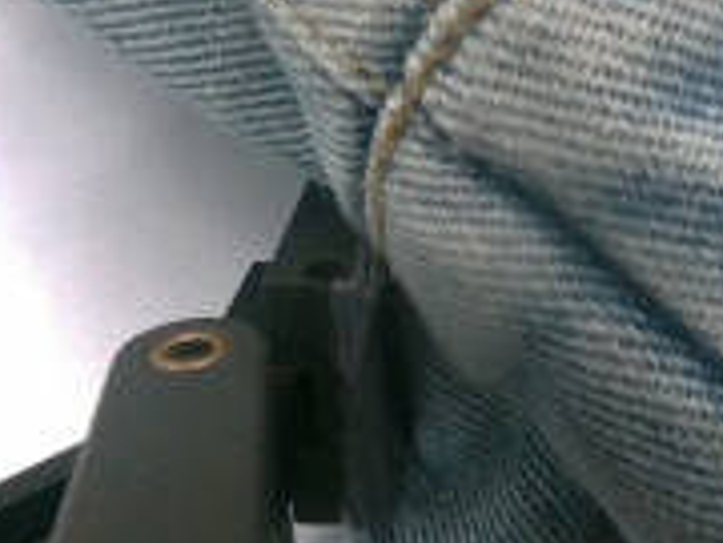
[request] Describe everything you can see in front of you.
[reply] Faded blue denim fabric with a line of tan stitching fills the top and right of the view, bunched into folds. A dark gripper with a brass-coloured ring around a hole reaches in from the lower left. Behind them is a plain, pale surface that is brightest at the left edge.
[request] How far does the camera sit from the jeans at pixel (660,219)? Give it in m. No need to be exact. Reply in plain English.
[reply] The z-distance from the camera to the jeans at pixel (660,219) is 0.06 m.
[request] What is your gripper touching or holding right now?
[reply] My gripper is pressed against a piece of blue denim and seems to be pinching a fold of it.
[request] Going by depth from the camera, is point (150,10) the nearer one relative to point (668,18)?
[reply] no
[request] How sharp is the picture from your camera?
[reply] Rather soft and slightly blurry
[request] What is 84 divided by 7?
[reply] 12
